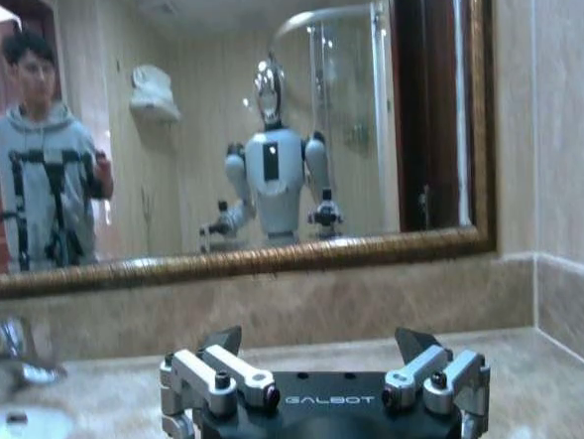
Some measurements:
I want to know how far point column 542, row 23 is from the camera.
Options: 128 centimetres | 61 centimetres | 88 centimetres | 42 centimetres
61 centimetres
What is the direct line distance between point column 327, row 309 and point column 254, row 160?
Options: 96 centimetres | 54 centimetres
96 centimetres
Report the point-to-point distance between point column 542, row 23 and point column 38, row 351.
Options: 62 centimetres | 87 centimetres | 44 centimetres | 123 centimetres
123 centimetres
From the viewpoint of this shot, is point column 293, row 311 under 100 centimetres away?
Options: Yes | No
Yes
Kindly provide the distance between point column 293, row 311 and point column 419, row 69.
Options: 64 centimetres | 43 centimetres | 140 centimetres | 95 centimetres
140 centimetres
Which is the closer of the two, point column 419, row 69 or point column 169, row 280?
Options: point column 419, row 69 | point column 169, row 280
point column 169, row 280
